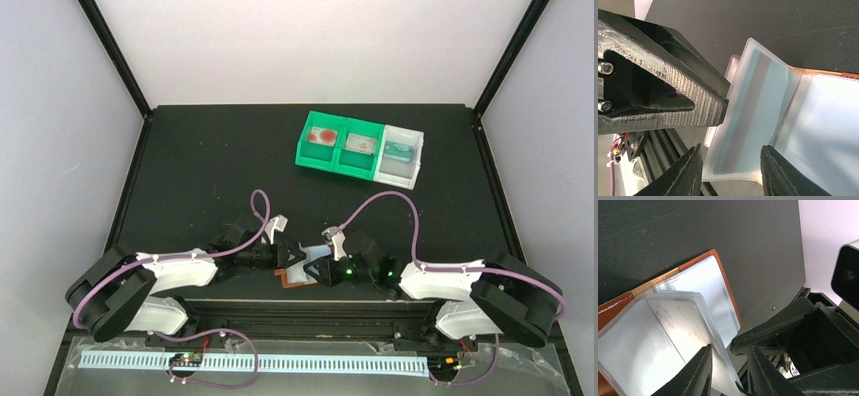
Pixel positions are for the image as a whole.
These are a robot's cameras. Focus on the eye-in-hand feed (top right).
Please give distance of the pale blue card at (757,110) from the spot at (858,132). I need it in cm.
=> Around 6.6 cm, point to point.
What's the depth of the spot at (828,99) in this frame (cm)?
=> Around 11.4 cm.
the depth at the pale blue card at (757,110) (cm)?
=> It's 11.4 cm away.
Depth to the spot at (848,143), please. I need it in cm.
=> Roughly 10.3 cm.
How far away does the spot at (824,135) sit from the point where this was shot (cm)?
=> Maybe 11.2 cm.
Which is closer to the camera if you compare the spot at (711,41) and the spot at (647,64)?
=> Pretty sure it's the spot at (647,64).
